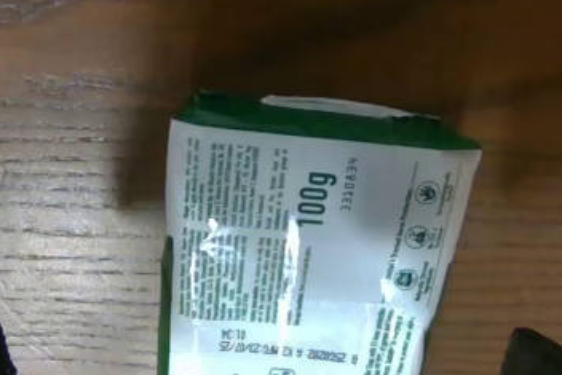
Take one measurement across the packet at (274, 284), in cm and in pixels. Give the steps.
Real size ≈ 5.3 cm
Edge pixels: (163, 278), (440, 293)
Size in the image = sqrt((440 - 163)^2 + (293 - 278)^2) = 277 px
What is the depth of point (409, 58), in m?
0.111
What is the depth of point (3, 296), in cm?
13.4
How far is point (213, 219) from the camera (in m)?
0.094
